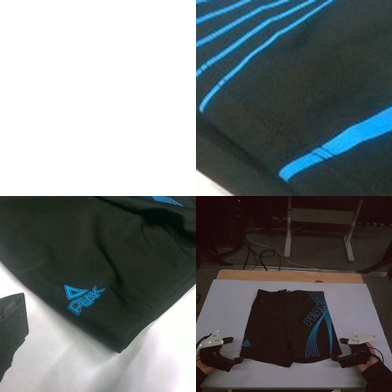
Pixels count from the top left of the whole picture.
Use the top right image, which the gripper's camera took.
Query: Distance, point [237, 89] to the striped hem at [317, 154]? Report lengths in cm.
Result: 3.7 centimetres.
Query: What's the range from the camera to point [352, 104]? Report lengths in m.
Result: 0.117 metres.
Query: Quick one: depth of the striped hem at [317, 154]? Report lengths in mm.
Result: 105 millimetres.
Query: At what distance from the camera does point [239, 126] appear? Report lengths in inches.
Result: 4.7 inches.
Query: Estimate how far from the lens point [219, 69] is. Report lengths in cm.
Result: 13.6 centimetres.
